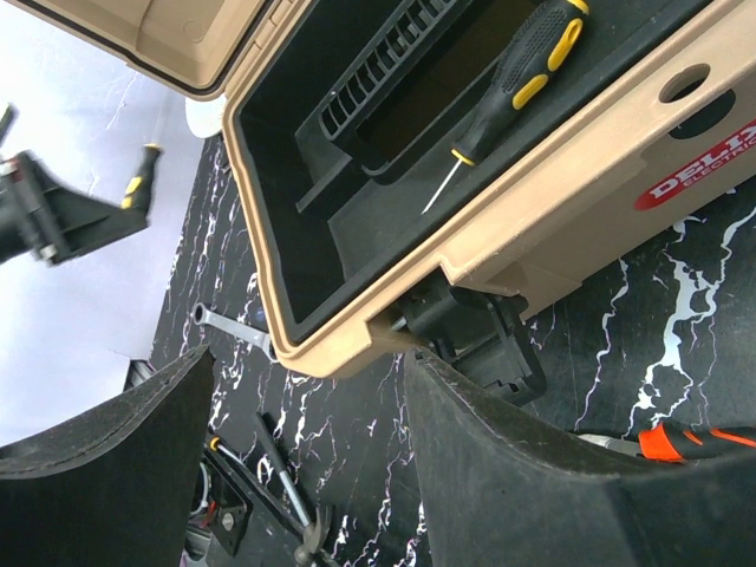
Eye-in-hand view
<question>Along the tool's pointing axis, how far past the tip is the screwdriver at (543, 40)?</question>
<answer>15.0 centimetres</answer>
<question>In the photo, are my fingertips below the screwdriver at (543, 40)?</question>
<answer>Yep</answer>
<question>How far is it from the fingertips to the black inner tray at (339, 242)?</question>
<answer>20.3 centimetres</answer>
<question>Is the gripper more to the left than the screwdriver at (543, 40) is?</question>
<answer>Yep</answer>
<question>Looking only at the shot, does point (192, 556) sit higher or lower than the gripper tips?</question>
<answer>Lower</answer>
